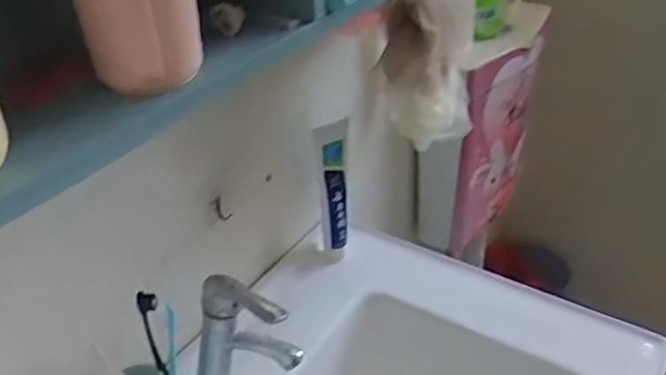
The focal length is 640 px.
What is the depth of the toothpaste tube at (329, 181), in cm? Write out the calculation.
Edges: (333, 123), (331, 261)
True span ≈ 18.4 cm
Span in the image = √((333 − 331)² + (261 − 123)²) = 138 px
Depth = focal length × true span ÷ span in the image = 640 × 18.4 ÷ 138 = 85.3 cm
